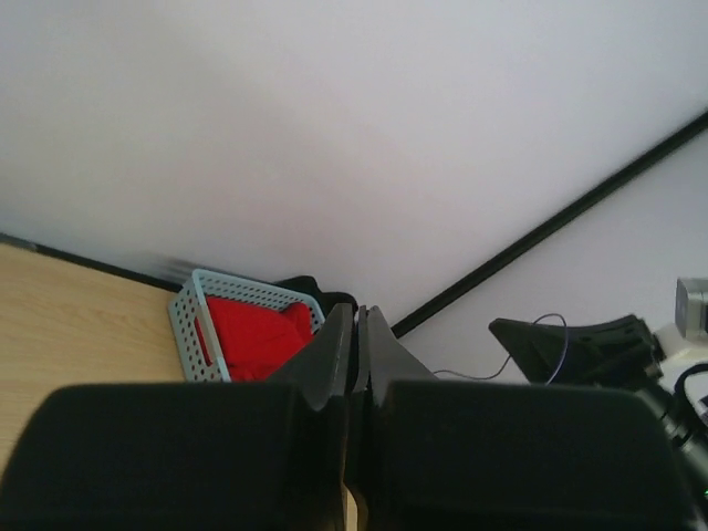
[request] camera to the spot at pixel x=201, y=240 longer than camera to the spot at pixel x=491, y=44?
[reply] yes
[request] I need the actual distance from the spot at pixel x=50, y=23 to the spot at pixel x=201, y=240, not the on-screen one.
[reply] roughly 33.8 centimeters
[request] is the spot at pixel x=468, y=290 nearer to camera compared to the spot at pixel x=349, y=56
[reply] no
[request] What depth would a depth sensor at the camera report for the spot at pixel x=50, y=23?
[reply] 38.5 centimeters or so.
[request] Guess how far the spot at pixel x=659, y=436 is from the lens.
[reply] Somewhere near 3.3 centimeters.
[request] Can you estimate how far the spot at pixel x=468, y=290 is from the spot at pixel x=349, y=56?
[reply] I'd say 73.6 centimeters.
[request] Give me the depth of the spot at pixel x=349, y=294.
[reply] I'd say 96.5 centimeters.
